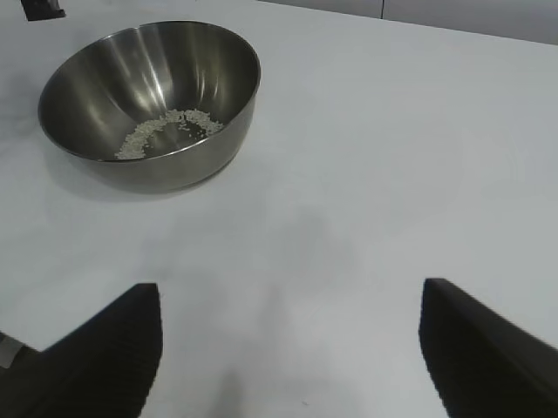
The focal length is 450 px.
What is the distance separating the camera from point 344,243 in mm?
403

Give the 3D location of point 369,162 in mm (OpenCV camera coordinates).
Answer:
(92, -39, 471)

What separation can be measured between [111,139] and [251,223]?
0.183 meters

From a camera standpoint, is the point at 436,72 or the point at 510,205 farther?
the point at 436,72

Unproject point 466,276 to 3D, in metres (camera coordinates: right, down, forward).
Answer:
(0.155, 0.065, 0.379)

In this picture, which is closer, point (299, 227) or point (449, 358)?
point (449, 358)

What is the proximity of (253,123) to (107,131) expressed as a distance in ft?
0.516

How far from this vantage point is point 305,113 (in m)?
0.527

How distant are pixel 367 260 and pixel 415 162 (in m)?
0.138

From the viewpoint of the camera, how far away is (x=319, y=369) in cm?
32.9

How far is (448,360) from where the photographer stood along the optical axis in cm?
10.4

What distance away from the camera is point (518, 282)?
374mm

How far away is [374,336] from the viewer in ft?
1.133

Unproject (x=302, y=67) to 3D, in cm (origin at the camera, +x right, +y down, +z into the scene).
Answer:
(2.8, -17.4, 59.0)

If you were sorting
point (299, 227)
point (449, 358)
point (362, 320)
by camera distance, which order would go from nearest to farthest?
point (449, 358)
point (362, 320)
point (299, 227)

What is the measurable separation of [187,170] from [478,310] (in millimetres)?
331

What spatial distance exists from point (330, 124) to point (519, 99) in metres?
0.230

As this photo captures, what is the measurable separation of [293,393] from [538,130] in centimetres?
39.2

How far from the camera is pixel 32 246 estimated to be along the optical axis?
0.407 meters

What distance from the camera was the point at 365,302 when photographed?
1.195 ft

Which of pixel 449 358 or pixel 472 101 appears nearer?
pixel 449 358

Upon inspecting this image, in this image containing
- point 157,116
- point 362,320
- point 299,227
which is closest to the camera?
point 362,320

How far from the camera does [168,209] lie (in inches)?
17.03
